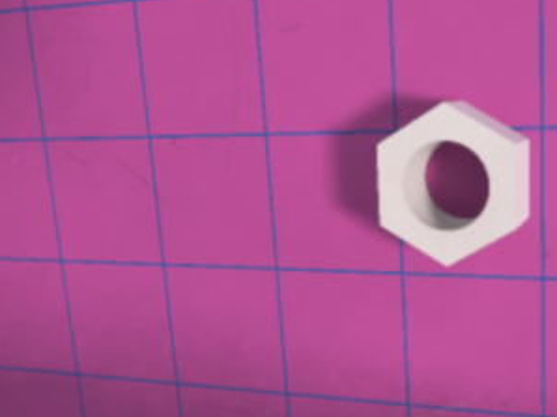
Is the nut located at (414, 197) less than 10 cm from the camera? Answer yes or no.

No.

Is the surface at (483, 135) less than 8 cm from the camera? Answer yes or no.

No.

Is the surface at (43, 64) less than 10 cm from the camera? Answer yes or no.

No.

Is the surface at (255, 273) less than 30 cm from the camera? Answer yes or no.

Yes.

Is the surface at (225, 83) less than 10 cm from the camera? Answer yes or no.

No.

